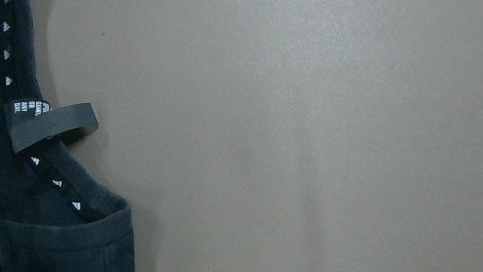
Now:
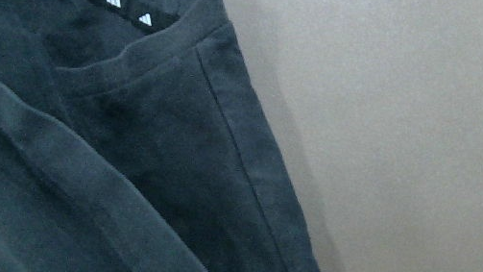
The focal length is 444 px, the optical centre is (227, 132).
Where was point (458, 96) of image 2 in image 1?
out of view
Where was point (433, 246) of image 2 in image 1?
out of view
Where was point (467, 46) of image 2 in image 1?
out of view
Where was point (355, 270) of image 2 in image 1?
out of view
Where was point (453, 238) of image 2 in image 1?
out of view
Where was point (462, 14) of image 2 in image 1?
out of view
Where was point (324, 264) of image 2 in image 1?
out of view
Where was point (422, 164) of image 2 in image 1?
out of view
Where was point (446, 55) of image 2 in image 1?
out of view
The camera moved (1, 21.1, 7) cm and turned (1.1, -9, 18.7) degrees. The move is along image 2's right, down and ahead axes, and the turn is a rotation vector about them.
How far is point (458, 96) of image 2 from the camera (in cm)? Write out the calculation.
In image 1: out of view, so can't triangulate
Depth: about 16.4 cm
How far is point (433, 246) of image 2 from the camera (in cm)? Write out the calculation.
In image 1: out of view, so can't triangulate
Depth: about 15.6 cm
